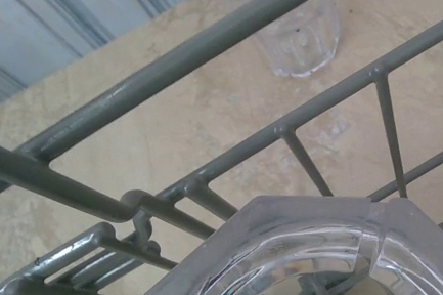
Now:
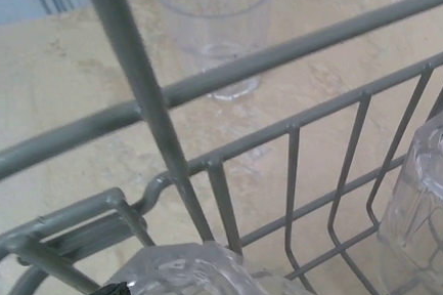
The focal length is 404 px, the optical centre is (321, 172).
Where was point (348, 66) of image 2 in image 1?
[438, 12]
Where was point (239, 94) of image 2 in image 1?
[318, 67]
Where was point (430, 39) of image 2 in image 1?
out of view
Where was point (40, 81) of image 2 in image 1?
hidden
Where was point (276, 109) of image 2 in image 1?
hidden
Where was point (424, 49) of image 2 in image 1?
out of view
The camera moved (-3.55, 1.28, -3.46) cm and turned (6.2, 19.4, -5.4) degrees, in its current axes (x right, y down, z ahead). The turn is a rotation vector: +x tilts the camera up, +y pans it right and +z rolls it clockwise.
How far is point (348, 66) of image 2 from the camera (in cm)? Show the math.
In image 1: (438, 12)
Lens distortion: small
Without the rotation = (438, 12) rotated by (-6.2, -19.4, 5.4) degrees = (308, 71)
Disparity in x = 308 - 348 = -40 px
Pixels from centre = 308 - 321 = -13 px
Depth = (focal length * move right - pixels from centre * move ahead) / disparity = (404 * (-3.55) - (-13) * (-3.46)) / (-40) = (-1434.2 - 44.98) / (-40) = -1479.18 / (-40) = 37.0 cm
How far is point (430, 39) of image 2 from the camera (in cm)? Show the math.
In image 1: out of view, so can't triangulate
Estimated depth ~ 40.6 cm
